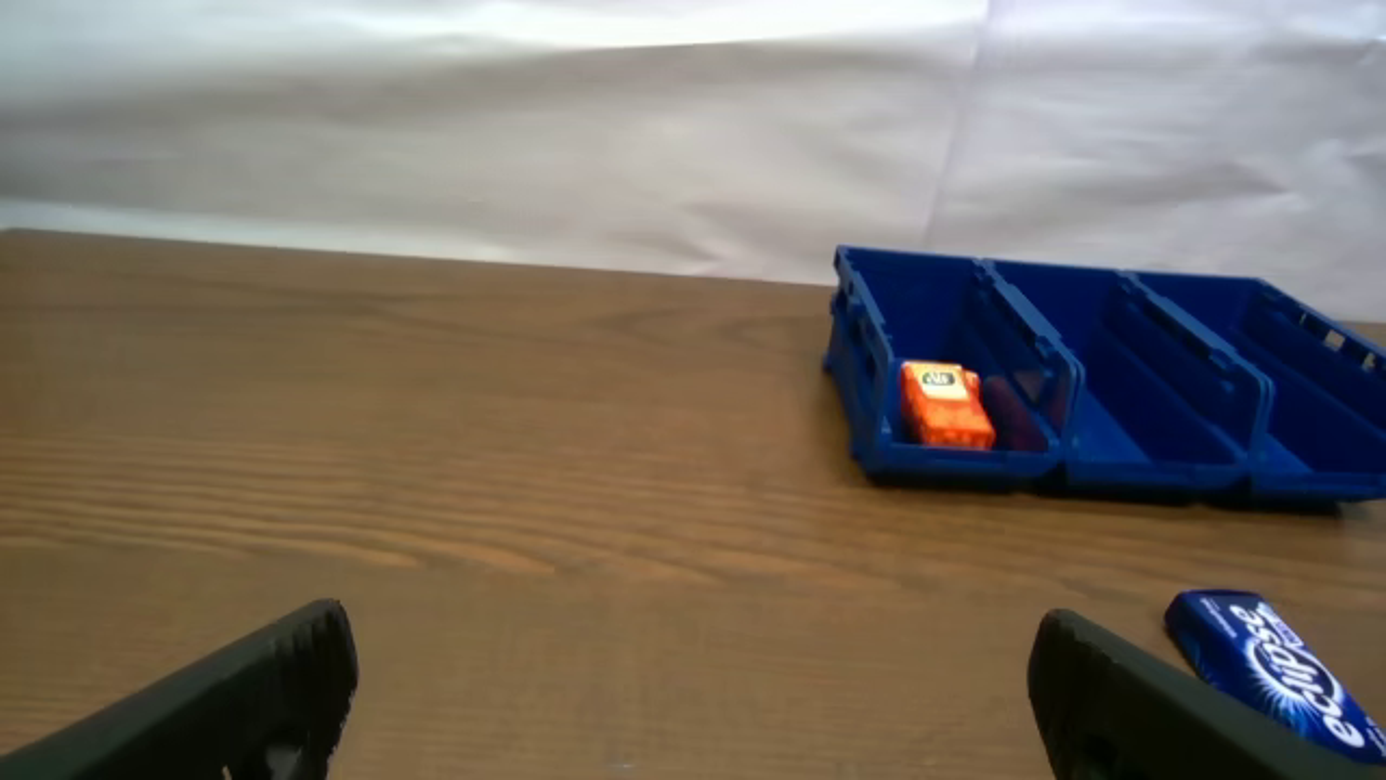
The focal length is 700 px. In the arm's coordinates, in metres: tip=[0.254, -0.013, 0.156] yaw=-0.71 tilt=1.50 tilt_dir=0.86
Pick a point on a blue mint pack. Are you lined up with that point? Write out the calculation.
Blue mint pack: pixel (1248, 657)
Going straight down, the gripper lands: below the picture
Error right in the picture ≈ 0.231 m
Error up in the picture ≈ 0.132 m
Picture right, in the arm's axes = (cos(yaw), sin(yaw)) = (cos(-0.71), sin(-0.71)) = (0.758, -0.652)
Picture up, in the arm's axes = (-sin(yaw), cos(yaw)) = (0.652, 0.758)
Move = error right × picture right + error up × picture up = 0.231 × (0.758, -0.652) + 0.132 × (0.652, 0.758) = (0.261, -0.051) m
Goal = tip + move = (0.254, -0.013) + (0.261, -0.051) = (0.515, -0.064) m
Length of the move = √(0.261² + (-0.051)²) = 0.266 m
Lined up (within 0.02 m)? 0.266 ≥ 0.02, so no
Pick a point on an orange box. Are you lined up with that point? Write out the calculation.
Orange box: pixel (940, 388)
Going straight down, the gripper lands: below the picture
Error right in the picture ≈ 0.137 m
Error up in the picture ≈ 0.279 m
Picture right, in the arm's axes = (cos(yaw), sin(yaw)) = (cos(-0.71), sin(-0.71)) = (0.758, -0.652)
Picture up, in the arm's axes = (-sin(yaw), cos(yaw)) = (0.652, 0.758)
Move = error right × picture right + error up × picture up = 0.137 × (0.758, -0.652) + 0.279 × (0.652, 0.758) = (0.286, 0.122) m
Goal = tip + move = (0.254, -0.013) + (0.286, 0.122) = (0.540, 0.109) m
Length of the move = √(0.286² + 0.122²) = 0.311 m
Lined up (within 0.02 m)? 0.311 ≥ 0.02, so no
